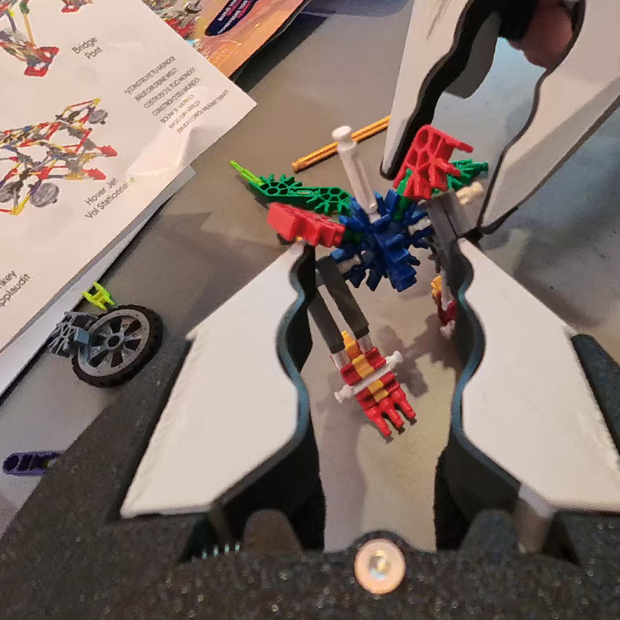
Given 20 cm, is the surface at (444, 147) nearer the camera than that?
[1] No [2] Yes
2
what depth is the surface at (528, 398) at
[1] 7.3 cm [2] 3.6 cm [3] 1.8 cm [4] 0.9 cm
1
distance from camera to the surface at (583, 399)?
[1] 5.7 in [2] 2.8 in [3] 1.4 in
2
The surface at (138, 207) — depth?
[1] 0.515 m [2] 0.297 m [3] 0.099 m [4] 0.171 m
4
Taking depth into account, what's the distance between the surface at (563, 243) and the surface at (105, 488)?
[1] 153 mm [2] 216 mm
2
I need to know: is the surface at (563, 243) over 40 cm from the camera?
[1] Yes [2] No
2
